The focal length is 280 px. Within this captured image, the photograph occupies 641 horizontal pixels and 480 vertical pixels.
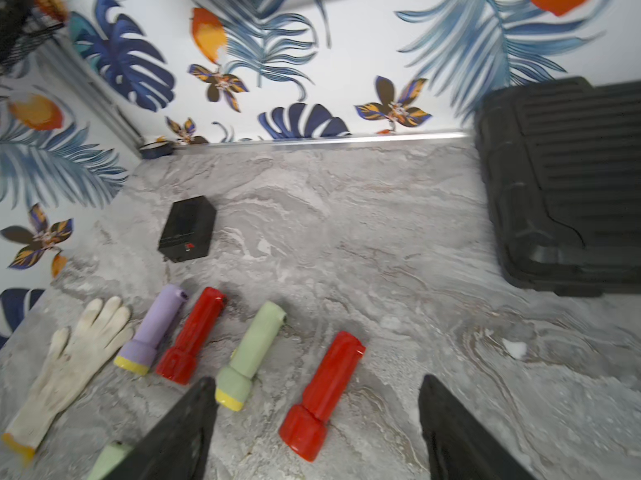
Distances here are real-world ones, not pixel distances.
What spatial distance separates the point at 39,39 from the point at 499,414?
2.937 ft

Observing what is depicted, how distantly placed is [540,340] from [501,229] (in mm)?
115

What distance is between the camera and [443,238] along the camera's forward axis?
38.9cm

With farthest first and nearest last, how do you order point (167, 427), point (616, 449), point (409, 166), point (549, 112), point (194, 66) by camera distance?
point (194, 66) → point (409, 166) → point (549, 112) → point (616, 449) → point (167, 427)

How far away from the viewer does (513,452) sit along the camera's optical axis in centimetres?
26.1

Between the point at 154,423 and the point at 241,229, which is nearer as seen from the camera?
the point at 154,423

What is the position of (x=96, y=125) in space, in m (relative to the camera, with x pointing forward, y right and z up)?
(0.681, -0.557, 0.266)

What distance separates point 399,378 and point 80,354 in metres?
0.493

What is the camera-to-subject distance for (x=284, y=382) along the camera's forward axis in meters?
0.347

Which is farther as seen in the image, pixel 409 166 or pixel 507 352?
pixel 409 166

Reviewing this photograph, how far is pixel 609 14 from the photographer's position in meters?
0.345

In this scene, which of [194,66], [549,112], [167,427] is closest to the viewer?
[167,427]

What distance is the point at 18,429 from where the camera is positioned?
1.307 feet

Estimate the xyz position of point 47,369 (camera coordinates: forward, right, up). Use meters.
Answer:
(0.447, -0.439, -0.195)

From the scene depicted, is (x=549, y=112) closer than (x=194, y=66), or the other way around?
(x=549, y=112)

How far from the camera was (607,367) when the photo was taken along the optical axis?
0.273 m

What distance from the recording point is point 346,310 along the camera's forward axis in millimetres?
374

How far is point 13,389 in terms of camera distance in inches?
17.91

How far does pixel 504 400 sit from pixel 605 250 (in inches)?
6.41

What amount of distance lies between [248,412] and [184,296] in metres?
0.201

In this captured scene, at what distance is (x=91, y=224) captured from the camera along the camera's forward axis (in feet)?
2.270

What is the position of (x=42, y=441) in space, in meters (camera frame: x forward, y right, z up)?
(0.393, -0.392, -0.266)

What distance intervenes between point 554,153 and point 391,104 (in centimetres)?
27.5
